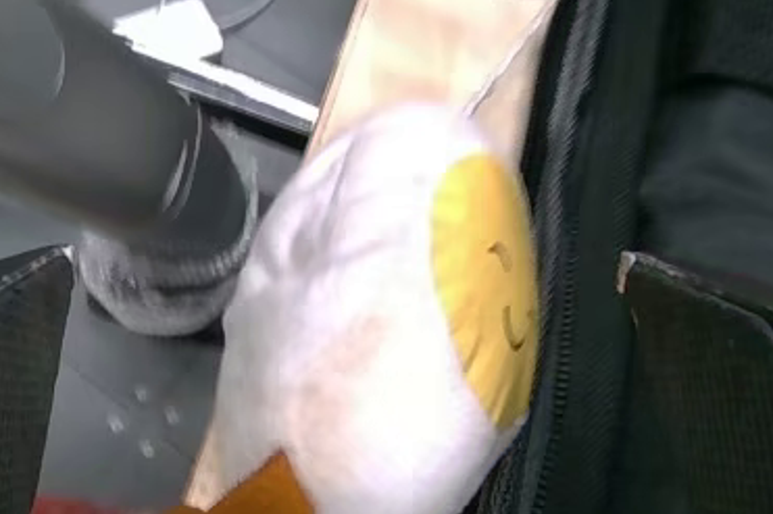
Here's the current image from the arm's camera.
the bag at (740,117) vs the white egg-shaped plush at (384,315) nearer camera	The white egg-shaped plush
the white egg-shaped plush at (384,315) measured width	6.8 cm
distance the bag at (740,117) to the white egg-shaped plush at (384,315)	9.6 cm
